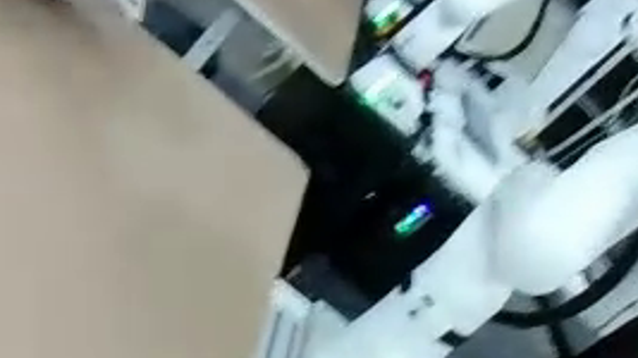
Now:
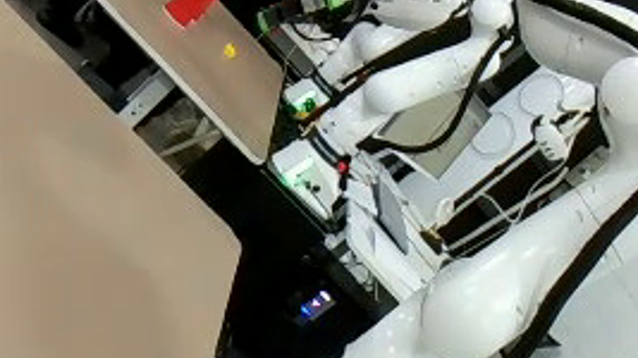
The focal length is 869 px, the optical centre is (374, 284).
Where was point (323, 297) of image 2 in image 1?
[421, 210]
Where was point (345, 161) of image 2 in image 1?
[427, 74]
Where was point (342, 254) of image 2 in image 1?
[433, 168]
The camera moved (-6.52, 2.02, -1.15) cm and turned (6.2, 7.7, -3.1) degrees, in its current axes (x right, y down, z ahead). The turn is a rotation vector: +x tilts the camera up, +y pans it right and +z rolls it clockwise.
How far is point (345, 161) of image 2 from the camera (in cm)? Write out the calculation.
In image 1: (427, 74)
Lens distortion: small
Without the rotation = (427, 74) rotated by (-6.2, -7.7, 3.1) degrees = (319, 171)
Parallax in x = 319 - 345 = -26 px
Pixels from centre = 319 - 374 = -55 px
Depth = (focal length * move right - pixels from centre * move ahead) / parallax = (869 * (-6.52) - (-55) * (-1.15)) / (-26) = (-5665.88 - 63.25) / (-26) = -5729.13 / (-26) = 220.4 cm
